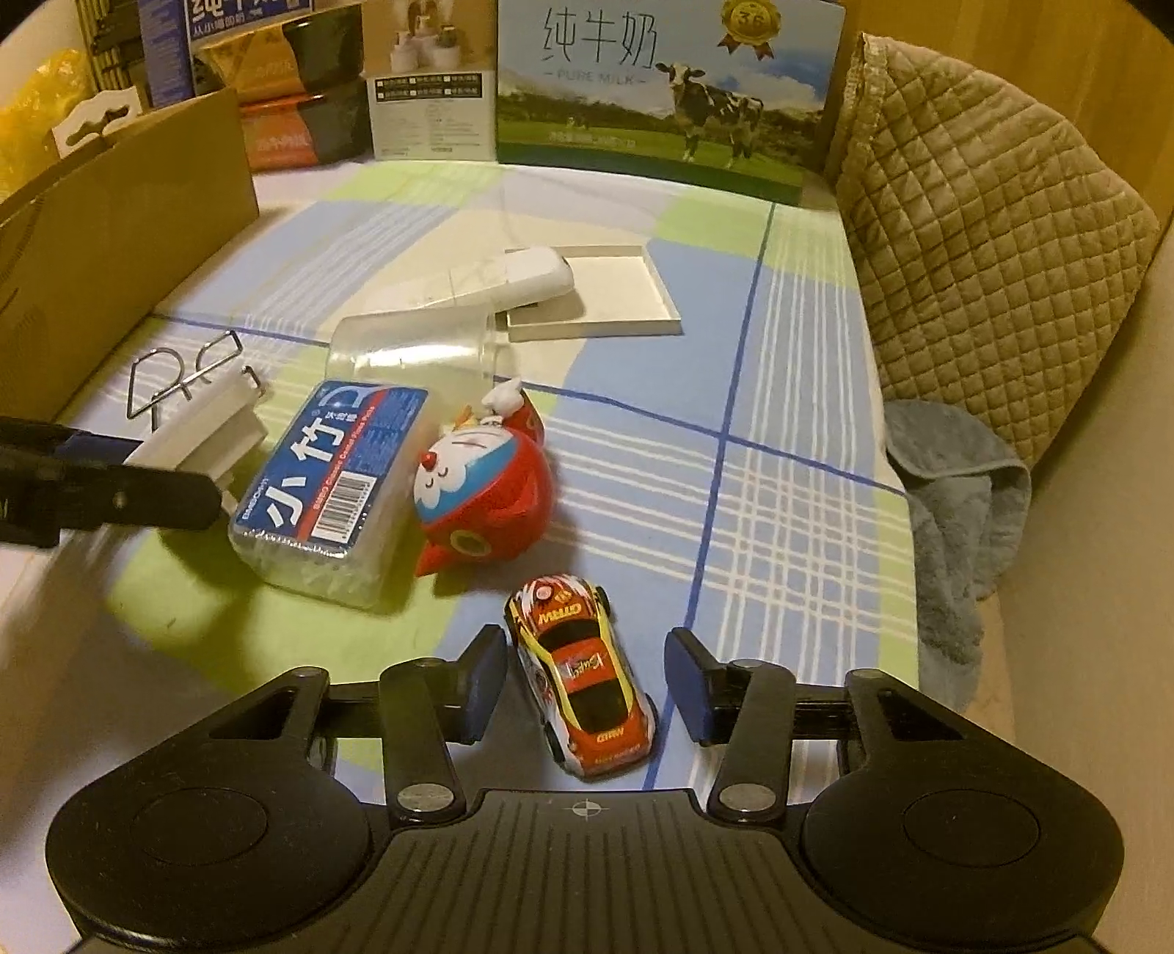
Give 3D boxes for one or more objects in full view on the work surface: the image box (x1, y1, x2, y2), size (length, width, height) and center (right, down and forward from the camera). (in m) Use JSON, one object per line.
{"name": "red cat figurine", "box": [414, 382, 554, 576], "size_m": [0.062, 0.043, 0.045], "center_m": [-0.033, 0.000, 0.184]}

